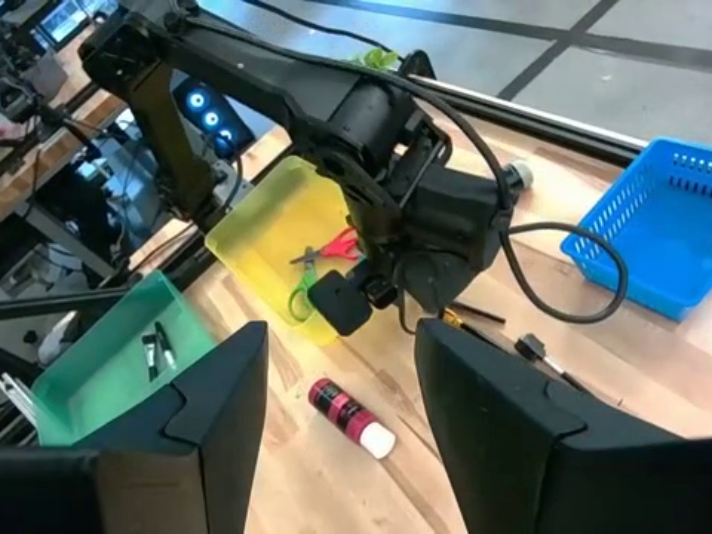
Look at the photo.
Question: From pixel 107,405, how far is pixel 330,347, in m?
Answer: My estimate is 0.351 m.

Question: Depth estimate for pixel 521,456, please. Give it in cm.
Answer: The camera is 7.2 cm from pixel 521,456.

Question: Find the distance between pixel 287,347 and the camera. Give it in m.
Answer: 0.596 m from the camera.

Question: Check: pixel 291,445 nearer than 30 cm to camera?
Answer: Nope

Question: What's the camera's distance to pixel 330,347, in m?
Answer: The camera is 0.572 m from pixel 330,347.

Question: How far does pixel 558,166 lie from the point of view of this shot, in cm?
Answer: Somewhere near 58.8 cm.

